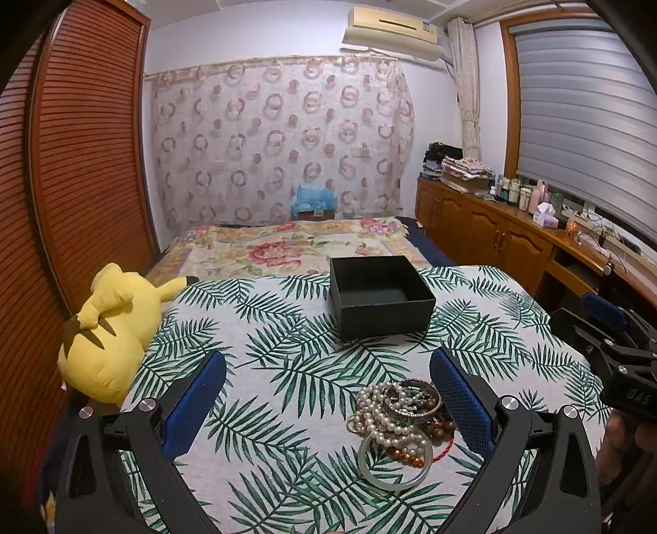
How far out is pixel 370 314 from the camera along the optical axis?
1.013ft

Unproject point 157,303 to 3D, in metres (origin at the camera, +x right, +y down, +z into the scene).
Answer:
(-0.493, 0.068, 0.605)

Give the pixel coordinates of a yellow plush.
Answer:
(109, 329)

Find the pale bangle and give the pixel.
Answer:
(394, 464)

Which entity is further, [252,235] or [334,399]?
[252,235]

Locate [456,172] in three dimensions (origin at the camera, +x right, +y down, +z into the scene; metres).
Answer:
(0.961, -0.805, 1.599)

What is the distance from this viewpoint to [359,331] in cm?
32.3

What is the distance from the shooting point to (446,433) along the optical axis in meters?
0.204

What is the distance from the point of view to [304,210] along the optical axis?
2.023 meters

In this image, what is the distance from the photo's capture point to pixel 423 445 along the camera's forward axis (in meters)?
0.188

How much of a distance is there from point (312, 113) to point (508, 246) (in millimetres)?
1789

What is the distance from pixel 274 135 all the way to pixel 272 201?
586 millimetres

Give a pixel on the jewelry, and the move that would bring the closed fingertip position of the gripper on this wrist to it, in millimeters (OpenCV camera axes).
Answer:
(400, 426), offset (66, 99, 65)

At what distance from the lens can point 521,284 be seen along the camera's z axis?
114.3 cm

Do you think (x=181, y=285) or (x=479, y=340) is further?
(x=181, y=285)

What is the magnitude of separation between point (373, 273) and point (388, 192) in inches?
78.22

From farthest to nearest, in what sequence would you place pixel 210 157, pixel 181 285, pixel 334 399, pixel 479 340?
pixel 210 157
pixel 181 285
pixel 479 340
pixel 334 399

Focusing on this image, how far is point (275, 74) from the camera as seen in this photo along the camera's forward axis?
1.547 metres

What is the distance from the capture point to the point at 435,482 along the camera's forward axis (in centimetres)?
16.2

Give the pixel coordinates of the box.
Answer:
[381,301]

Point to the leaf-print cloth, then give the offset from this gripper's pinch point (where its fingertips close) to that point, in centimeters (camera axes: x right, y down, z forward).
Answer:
(267, 340), offset (-8.1, 4.8, 19.8)

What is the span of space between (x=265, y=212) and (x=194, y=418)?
86.96 inches
